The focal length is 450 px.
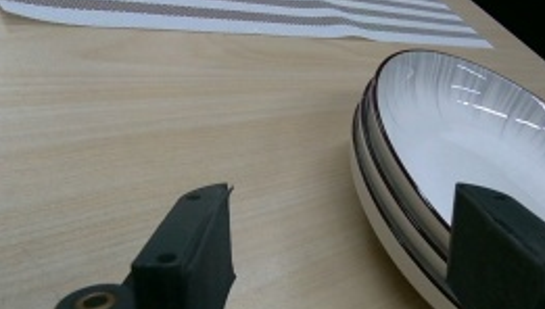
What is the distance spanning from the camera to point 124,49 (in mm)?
230

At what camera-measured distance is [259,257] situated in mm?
170

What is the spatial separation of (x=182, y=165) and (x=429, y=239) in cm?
10.1

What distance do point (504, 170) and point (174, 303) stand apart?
244mm

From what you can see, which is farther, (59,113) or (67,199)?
(59,113)

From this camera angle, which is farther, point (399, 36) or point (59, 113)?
point (399, 36)

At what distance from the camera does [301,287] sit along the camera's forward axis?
0.167 m

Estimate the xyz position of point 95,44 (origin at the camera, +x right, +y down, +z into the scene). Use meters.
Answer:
(-0.083, -0.051, 0.223)

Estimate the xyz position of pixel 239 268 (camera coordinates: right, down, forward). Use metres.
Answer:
(-0.012, 0.041, 0.163)

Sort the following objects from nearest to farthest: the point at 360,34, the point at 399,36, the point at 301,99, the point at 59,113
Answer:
the point at 59,113
the point at 301,99
the point at 360,34
the point at 399,36

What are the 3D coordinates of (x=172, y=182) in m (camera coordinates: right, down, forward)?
(-0.039, 0.011, 0.181)

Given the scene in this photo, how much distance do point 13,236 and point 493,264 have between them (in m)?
0.136

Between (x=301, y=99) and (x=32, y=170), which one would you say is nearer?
(x=32, y=170)

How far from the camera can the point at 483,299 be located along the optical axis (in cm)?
8.1

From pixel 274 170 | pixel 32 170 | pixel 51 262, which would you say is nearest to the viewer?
pixel 51 262

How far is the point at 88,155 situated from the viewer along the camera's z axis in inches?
6.90

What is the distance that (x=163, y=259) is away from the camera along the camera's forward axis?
7.3cm

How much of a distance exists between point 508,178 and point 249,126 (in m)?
0.155

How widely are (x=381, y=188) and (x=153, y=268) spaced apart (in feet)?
0.365

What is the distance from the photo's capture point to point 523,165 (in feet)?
0.859

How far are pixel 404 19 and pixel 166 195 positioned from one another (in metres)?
0.316

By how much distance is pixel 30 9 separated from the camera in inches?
8.79

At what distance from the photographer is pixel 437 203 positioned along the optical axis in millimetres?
220
